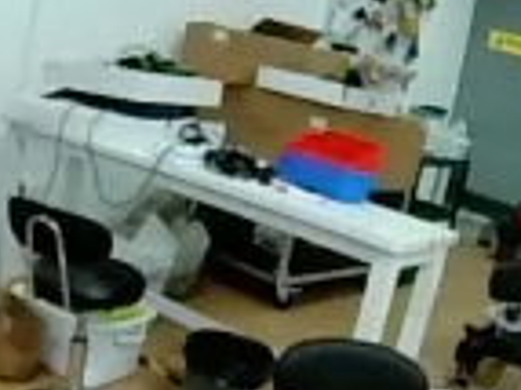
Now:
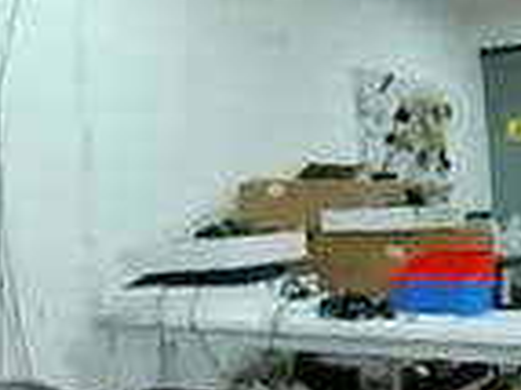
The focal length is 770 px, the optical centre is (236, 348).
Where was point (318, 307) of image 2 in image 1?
[203, 157]
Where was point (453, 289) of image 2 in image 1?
[332, 173]
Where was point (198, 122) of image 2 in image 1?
out of view
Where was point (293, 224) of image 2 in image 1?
[218, 73]
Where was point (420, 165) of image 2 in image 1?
[386, 47]
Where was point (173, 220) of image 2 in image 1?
[108, 42]
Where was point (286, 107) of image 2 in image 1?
out of view
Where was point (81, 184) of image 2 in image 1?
out of view
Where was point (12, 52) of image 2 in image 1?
out of view
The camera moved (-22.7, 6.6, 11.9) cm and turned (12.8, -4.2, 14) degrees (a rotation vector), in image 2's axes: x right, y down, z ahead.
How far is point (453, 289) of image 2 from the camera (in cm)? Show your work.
Same point in image 1: (332, 173)
Lens distortion: too large to triangulate
Estimated depth ~ 190.7 cm
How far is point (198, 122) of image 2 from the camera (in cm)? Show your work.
Same point in image 1: out of view, so can't triangulate
Estimated depth ~ 300.7 cm
